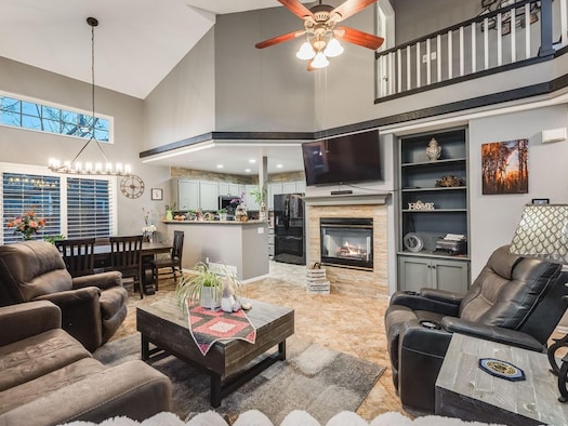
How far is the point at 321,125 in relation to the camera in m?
4.73

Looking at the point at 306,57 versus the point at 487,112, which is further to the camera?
the point at 487,112

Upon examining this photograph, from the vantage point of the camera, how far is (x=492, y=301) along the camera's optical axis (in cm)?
224

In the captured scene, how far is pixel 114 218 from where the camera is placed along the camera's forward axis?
5633mm

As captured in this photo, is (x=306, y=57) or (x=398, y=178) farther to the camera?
(x=398, y=178)

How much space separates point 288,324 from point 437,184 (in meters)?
3.07

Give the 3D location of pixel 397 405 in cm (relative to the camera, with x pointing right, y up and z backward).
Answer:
(74, -128, -198)

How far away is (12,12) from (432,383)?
6.39 metres

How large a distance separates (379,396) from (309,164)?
3.38 m

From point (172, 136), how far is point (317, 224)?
3.24 m

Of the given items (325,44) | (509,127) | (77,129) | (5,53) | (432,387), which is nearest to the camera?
(432,387)

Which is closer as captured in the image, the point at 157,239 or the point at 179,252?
the point at 179,252

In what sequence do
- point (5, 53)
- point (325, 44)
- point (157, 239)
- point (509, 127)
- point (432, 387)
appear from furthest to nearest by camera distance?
point (157, 239)
point (5, 53)
point (509, 127)
point (325, 44)
point (432, 387)

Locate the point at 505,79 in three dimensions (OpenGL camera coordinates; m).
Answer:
(2.46, 1.50, -3.40)

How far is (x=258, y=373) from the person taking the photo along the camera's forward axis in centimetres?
223

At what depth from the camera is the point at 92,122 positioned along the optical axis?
542 centimetres

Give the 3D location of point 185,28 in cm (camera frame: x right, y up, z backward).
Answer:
(-164, 305, -458)

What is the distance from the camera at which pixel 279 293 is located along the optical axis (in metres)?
4.53

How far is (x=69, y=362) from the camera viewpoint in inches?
63.6

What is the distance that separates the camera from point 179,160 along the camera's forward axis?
19.5 feet

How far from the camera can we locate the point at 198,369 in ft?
6.52

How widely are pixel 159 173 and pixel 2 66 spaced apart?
3.09 m

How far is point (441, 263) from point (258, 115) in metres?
3.42
